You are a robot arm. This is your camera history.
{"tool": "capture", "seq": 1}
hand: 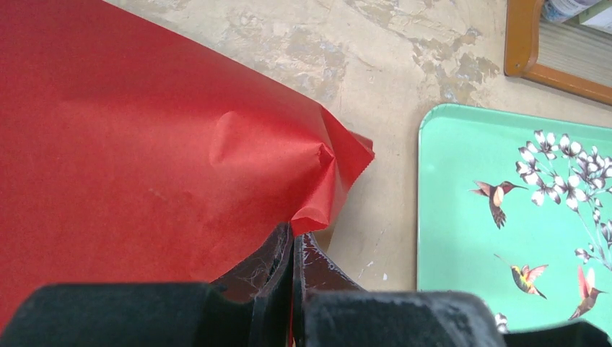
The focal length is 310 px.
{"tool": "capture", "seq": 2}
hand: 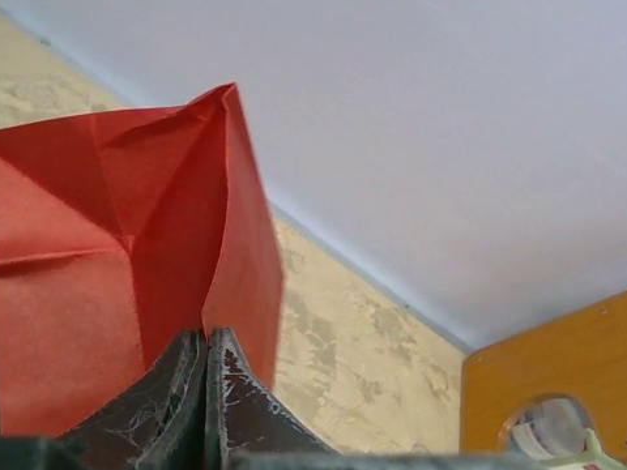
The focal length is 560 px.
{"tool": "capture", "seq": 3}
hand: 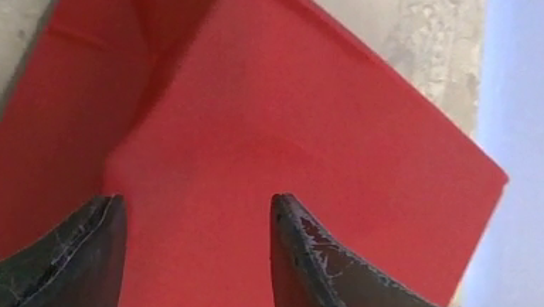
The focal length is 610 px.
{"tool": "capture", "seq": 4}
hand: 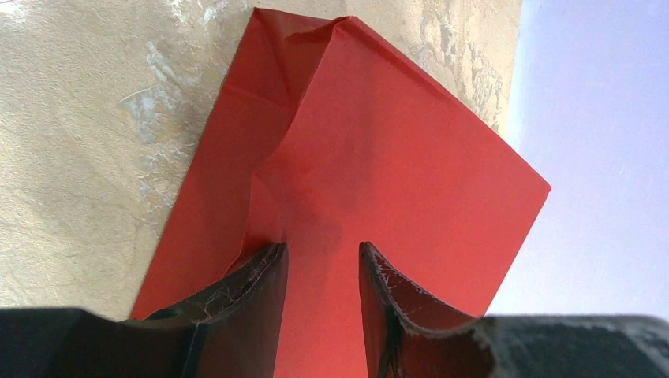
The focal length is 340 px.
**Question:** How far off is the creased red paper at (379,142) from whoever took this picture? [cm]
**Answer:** 16.4

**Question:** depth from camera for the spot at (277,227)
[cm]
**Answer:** 14.7

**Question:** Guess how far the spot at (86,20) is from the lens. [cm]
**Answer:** 12.9

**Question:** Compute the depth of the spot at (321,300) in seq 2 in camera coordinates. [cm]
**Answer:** 54.2

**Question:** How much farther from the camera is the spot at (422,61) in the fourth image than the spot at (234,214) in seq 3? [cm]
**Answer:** 4.2

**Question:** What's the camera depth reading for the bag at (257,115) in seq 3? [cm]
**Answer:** 19.8

